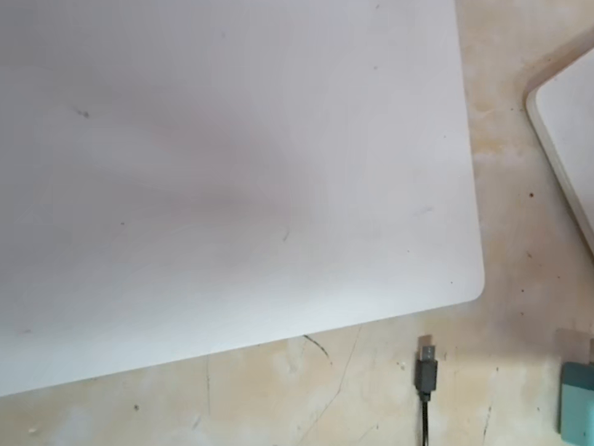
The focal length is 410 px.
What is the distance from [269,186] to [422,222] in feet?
0.25

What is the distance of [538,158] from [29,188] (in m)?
0.25

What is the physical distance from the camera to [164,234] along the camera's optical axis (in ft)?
0.57

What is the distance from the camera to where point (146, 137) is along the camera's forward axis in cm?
17.8

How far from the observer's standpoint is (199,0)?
0.620 feet

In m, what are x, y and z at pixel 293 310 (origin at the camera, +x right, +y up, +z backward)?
(0.000, -0.036, -0.181)

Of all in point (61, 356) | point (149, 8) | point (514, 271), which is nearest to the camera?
point (61, 356)

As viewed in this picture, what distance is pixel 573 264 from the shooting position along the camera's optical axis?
234mm

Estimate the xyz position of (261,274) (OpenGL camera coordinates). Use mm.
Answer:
(-13, -21, -180)

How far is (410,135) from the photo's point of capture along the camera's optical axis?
0.20m

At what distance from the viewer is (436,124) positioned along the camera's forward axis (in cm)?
20.7

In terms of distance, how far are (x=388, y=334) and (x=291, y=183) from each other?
8.5 cm

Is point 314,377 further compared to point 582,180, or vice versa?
point 582,180

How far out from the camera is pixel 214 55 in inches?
7.38

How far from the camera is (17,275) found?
0.17m

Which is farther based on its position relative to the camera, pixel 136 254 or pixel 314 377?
pixel 314 377

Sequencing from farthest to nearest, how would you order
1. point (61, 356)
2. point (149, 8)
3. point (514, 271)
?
point (514, 271)
point (149, 8)
point (61, 356)

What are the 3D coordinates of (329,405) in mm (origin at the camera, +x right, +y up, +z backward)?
(16, -81, -192)

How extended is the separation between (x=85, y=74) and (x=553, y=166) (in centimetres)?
23.8

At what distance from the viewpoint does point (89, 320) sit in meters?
0.17

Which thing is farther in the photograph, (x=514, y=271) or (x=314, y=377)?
(x=514, y=271)

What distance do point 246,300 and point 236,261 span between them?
0.01 m

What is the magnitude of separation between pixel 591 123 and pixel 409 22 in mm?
135
